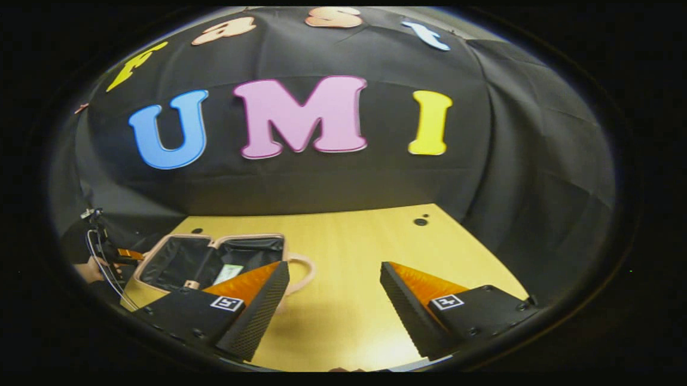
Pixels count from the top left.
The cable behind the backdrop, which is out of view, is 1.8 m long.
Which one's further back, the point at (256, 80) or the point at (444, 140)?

The point at (444, 140) lies farther out.

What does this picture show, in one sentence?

A fisheye view shows a two-jawed gripper over a wooden table with a small open suitcase on it, in front of a black cloth backdrop with colourful letters spelling "Fast UMI".

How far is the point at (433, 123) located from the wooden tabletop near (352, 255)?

Roughly 58.0 cm.

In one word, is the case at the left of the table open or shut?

Open

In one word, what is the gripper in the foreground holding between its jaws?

Nothing

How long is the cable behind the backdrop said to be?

1.8 m

